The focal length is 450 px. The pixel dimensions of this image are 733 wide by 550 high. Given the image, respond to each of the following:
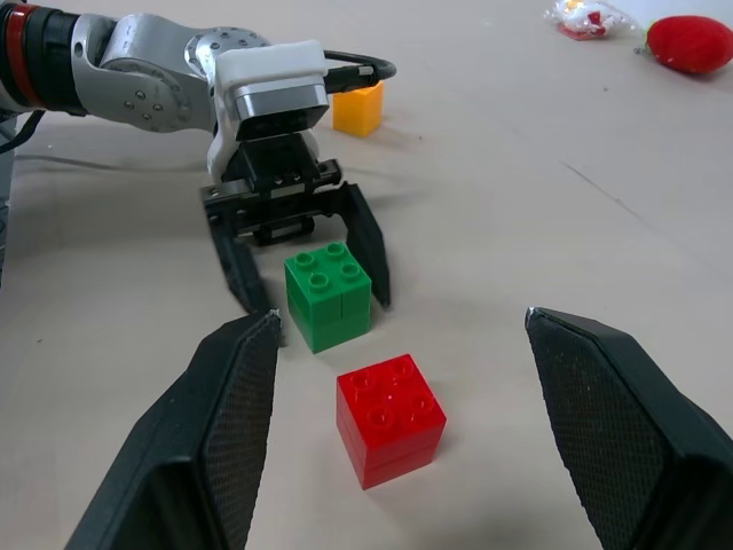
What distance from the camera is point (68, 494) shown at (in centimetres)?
16.1

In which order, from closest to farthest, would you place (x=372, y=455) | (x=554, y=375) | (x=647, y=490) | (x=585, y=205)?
(x=647, y=490) → (x=554, y=375) → (x=372, y=455) → (x=585, y=205)

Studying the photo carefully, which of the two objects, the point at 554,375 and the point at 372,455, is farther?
the point at 372,455

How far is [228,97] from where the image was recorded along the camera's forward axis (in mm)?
189

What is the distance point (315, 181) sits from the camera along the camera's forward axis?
233mm

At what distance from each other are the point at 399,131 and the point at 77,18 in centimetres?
22.0

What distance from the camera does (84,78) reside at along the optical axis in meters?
0.246

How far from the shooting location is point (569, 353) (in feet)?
0.272

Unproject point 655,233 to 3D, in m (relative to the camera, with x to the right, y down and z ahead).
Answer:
(0.186, -0.026, 0.281)

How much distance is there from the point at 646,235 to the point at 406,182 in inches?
6.09

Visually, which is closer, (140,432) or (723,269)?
(140,432)

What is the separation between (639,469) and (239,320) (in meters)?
0.072

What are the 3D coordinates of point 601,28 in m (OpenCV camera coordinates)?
(0.303, -0.310, 0.560)

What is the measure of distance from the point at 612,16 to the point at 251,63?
585mm

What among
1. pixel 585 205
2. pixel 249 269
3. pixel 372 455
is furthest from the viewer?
pixel 585 205

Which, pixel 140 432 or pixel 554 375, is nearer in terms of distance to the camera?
pixel 140 432

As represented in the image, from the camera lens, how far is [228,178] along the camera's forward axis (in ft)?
0.781

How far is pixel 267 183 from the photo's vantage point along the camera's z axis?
8.73 inches

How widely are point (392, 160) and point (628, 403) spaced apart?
27.9 centimetres

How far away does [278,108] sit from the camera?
190 millimetres

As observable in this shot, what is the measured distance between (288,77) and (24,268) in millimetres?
179

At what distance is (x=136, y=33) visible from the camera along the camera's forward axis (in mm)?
248

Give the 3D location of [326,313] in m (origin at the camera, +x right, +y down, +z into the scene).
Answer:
(-0.015, 0.017, 0.197)
